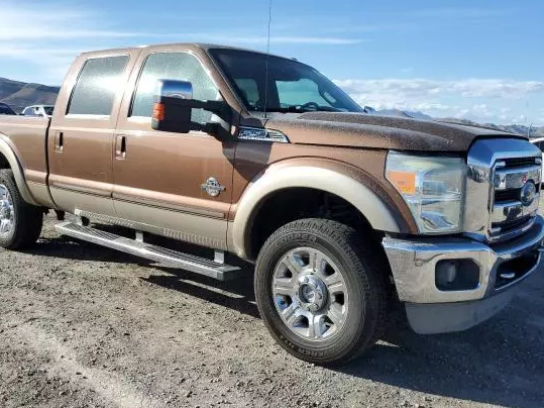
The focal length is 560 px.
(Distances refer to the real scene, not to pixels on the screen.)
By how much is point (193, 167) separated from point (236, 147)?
1.42 ft

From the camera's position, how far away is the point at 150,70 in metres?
4.73

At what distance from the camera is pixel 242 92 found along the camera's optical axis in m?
4.19

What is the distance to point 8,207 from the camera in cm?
609

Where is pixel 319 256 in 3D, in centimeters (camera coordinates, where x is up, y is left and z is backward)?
(-32, -30, -351)

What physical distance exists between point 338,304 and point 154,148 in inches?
75.0

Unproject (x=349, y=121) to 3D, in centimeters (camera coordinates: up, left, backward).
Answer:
(54, -51, -366)

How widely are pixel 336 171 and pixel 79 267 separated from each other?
10.8 ft

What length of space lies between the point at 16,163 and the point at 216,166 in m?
2.83

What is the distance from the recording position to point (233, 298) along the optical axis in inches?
190

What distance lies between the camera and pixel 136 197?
4.57 meters

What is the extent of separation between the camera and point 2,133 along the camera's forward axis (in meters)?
5.96

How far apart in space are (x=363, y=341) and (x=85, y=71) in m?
3.73

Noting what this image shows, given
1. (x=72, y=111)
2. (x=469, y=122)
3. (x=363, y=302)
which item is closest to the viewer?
(x=363, y=302)

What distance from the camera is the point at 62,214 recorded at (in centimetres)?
598

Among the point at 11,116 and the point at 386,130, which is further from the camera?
the point at 11,116

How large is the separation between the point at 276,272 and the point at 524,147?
1840mm

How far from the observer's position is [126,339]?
3.84 metres

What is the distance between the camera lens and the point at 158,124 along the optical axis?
3674 millimetres

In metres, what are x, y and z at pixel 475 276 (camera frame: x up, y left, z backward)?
(-0.42, -1.18, -3.26)

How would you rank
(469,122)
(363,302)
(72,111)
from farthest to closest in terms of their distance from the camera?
(72,111) > (469,122) > (363,302)

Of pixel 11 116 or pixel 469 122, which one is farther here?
pixel 11 116
